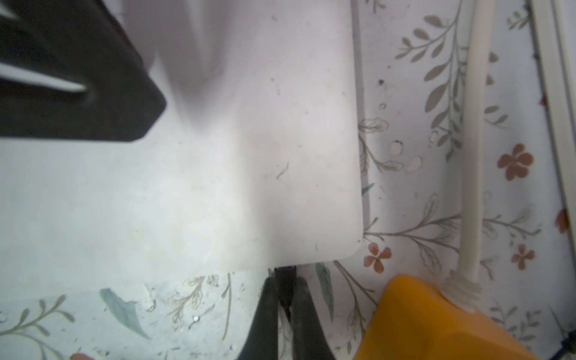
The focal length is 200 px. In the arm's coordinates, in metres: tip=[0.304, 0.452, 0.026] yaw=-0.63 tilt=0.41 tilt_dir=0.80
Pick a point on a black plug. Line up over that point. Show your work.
Black plug: pixel (285, 270)
Where the gripper would land: (286, 287)
Error right in the image: about 0.000 m
Error up in the image: about 0.009 m
Image right, in the arm's axes = (cos(yaw), sin(yaw)) = (cos(-0.63), sin(-0.63)) = (0.808, -0.589)
Image up, in the arm's axes = (-sin(yaw), cos(yaw)) = (0.589, 0.808)
Move = error right * image right + error up * image up = 0.000 * (0.808, -0.589) + 0.009 * (0.589, 0.808) = (0.005, 0.007) m
Goal = tip + move = (0.304, 0.452) + (0.005, 0.007) = (0.309, 0.459) m
Distance to move = sqrt(0.005^2 + 0.007^2) = 0.009 m
Lined up before the move (within 0.02 m)? 0.009 < 0.02, so yes
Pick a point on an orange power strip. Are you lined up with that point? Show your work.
Orange power strip: pixel (420, 321)
Where the gripper would land: (286, 287)
Error right in the image: about 0.053 m
Error up in the image: about -0.001 m
Image right, in the arm's axes = (cos(yaw), sin(yaw)) = (cos(-0.63), sin(-0.63)) = (0.808, -0.589)
Image up, in the arm's axes = (-sin(yaw), cos(yaw)) = (0.589, 0.808)
Move = error right * image right + error up * image up = 0.053 * (0.808, -0.589) + (-0.001) * (0.589, 0.808) = (0.042, -0.032) m
Goal = tip + move = (0.304, 0.452) + (0.042, -0.032) = (0.346, 0.420) m
Distance to move = sqrt(0.042^2 + (-0.032)^2) = 0.053 m
Lined up (within 0.02 m)? 0.053 >= 0.02, so no
